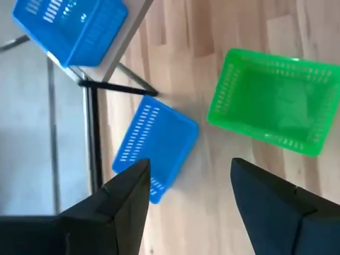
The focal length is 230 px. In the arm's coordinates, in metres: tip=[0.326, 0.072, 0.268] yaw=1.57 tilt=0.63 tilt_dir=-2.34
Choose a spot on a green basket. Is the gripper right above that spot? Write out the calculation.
Green basket: at (278, 99)
Going straight down, the gripper lands at: (265, 153)
Gap right in the image ~ 0.023 m
Gap up in the image ~ 0.083 m
Image right, in the arm's axes = (cos(yaw), sin(yaw)) = (cos(1.57), sin(1.57)) = (0.001, 1.000)
Image up, in the arm's axes = (-sin(yaw), cos(yaw)) = (-1.000, 0.001)
Move = gap right * image right + gap up * image up = 0.023 * (0.001, 1.000) + 0.083 * (-1.000, 0.001) = (-0.083, 0.023) m
New position = tip + move = (0.326, 0.072) + (-0.083, 0.023) = (0.243, 0.095) m
Distance to move = sqrt((-0.083)**2 + 0.023**2) = 0.086 m
Lined up (within 0.02 m)? 0.086 >= 0.02, so no
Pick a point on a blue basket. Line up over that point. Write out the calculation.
Blue basket: at (154, 144)
Going straight down, the gripper lands at: (265, 153)
Gap right in the image ~ -0.199 m
Gap up in the image ~ 0.016 m
Image right, in the arm's axes = (cos(yaw), sin(yaw)) = (cos(1.57), sin(1.57)) = (0.001, 1.000)
Image up, in the arm's axes = (-sin(yaw), cos(yaw)) = (-1.000, 0.001)
Move = gap right * image right + gap up * image up = -0.199 * (0.001, 1.000) + 0.016 * (-1.000, 0.001) = (-0.016, -0.199) m
New position = tip + move = (0.326, 0.072) + (-0.016, -0.199) = (0.310, -0.127) m
Distance to move = sqrt((-0.016)**2 + (-0.199)**2) = 0.200 m
Lined up before the move (within 0.02 m)? 0.200 >= 0.02, so no
